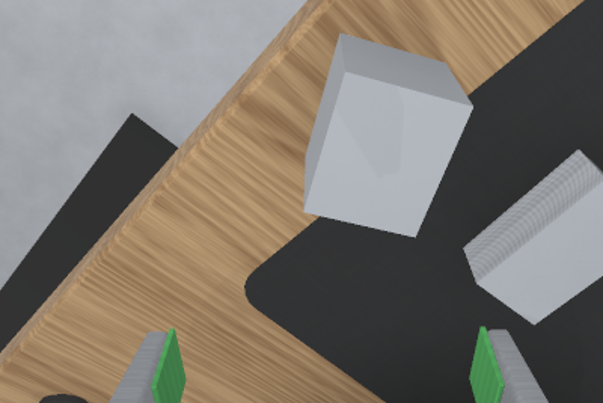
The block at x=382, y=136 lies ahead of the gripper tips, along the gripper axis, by 33 mm.
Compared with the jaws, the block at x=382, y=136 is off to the right.
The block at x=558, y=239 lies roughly 83 mm from the fingertips.
